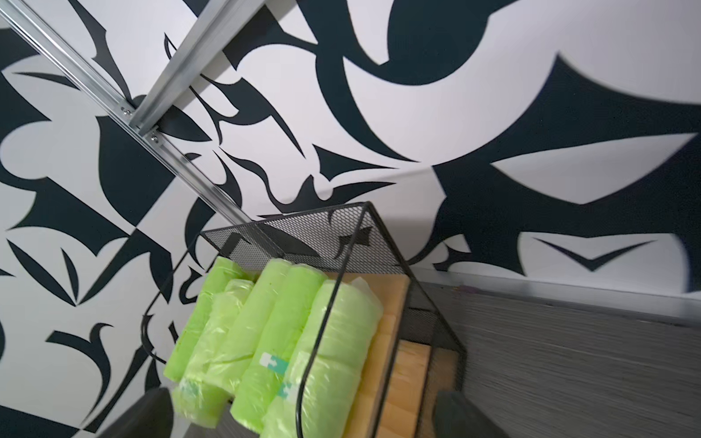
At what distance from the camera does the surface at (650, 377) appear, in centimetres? 29.5 centimetres.
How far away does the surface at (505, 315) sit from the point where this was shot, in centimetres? 38.2 centimetres.
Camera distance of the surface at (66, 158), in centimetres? 45.0 centimetres.
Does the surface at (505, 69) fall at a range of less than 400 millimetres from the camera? Yes.
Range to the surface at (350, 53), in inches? 10.7 inches.
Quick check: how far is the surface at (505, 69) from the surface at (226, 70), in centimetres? 28.9 centimetres.
